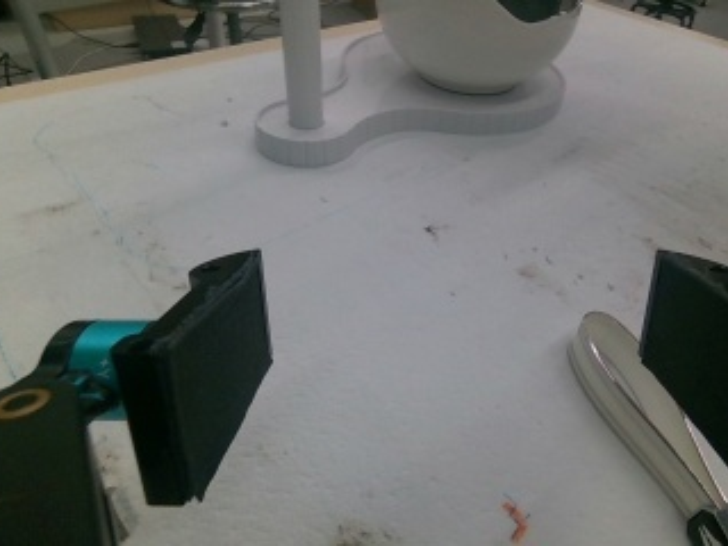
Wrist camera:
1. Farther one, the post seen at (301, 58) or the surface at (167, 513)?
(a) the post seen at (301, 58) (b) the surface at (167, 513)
(a)
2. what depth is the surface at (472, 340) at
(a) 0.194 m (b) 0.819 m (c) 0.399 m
(a)
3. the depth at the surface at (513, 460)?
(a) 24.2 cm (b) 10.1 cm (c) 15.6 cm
(c)
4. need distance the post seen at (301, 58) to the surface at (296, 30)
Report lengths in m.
0.014 m
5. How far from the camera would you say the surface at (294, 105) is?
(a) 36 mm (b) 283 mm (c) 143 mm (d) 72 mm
(b)
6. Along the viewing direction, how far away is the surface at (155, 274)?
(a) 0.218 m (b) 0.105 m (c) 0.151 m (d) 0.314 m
(a)
